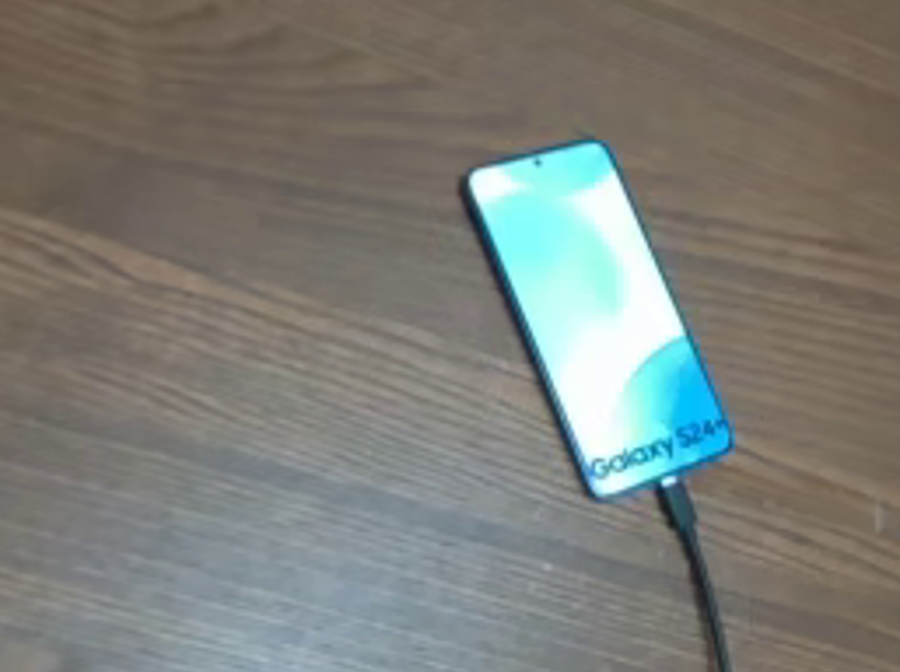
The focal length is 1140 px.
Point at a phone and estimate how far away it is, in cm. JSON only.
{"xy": [548, 204], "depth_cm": 50.5}
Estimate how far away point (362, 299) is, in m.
0.478
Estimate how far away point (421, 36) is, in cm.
51.5
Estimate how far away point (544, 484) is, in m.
0.485
